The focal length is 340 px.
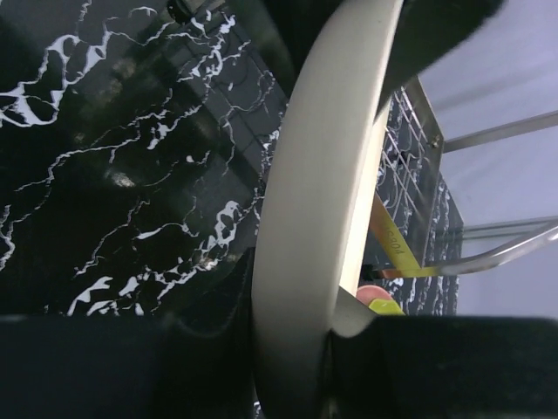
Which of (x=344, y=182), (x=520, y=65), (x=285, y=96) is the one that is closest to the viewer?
(x=344, y=182)

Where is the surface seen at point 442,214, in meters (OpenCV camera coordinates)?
(0.354, 0.002, 0.751)

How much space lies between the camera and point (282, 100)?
0.389m

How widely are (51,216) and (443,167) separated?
78.3 cm

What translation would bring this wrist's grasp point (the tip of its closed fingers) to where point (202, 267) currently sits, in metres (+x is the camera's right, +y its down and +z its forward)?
(-0.063, 0.024, 0.126)

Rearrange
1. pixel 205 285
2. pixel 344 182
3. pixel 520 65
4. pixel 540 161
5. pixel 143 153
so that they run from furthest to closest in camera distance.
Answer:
pixel 540 161 → pixel 520 65 → pixel 205 285 → pixel 143 153 → pixel 344 182

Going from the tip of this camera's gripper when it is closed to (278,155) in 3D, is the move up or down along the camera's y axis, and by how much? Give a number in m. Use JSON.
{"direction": "up", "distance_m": 0.032}

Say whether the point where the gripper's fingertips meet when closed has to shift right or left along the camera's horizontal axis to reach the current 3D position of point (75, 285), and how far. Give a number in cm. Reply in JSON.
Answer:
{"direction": "left", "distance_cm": 12.4}

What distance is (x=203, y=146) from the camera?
29.5cm

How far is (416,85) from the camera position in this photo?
1.850 ft

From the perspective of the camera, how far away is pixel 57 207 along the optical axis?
0.205 meters

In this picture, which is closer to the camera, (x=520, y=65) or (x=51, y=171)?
(x=51, y=171)

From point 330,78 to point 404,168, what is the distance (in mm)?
488

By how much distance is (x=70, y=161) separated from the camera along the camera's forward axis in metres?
0.215

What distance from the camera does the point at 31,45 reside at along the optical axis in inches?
8.22

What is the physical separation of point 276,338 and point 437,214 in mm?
731

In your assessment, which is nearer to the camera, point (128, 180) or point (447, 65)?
point (128, 180)

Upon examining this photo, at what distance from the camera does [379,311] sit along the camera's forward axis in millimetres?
427

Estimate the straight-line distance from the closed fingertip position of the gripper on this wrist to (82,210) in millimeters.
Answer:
144

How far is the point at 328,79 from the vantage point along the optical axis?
6.9cm

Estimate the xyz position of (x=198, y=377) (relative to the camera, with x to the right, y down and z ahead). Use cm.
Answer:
(-1.3, 2.5, 5.1)

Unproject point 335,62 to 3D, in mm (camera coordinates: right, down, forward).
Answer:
(11, -31, 70)

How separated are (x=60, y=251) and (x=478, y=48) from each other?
68.0 centimetres

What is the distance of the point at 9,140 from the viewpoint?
7.60 inches

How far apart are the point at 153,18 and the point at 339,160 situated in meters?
0.283

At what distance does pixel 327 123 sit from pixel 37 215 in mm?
201

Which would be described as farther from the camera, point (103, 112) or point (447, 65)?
point (447, 65)
